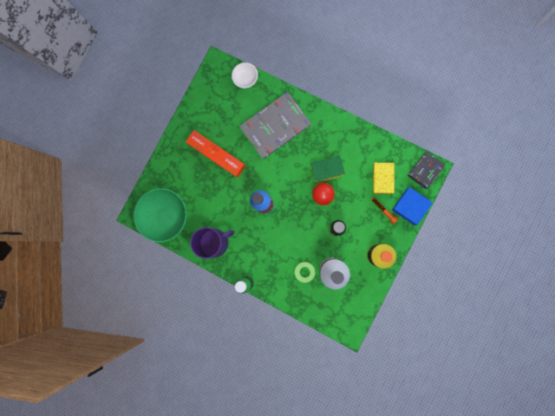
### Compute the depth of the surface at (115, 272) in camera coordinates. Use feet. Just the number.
7.3

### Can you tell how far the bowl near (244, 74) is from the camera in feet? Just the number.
4.6

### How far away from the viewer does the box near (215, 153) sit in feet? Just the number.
4.4

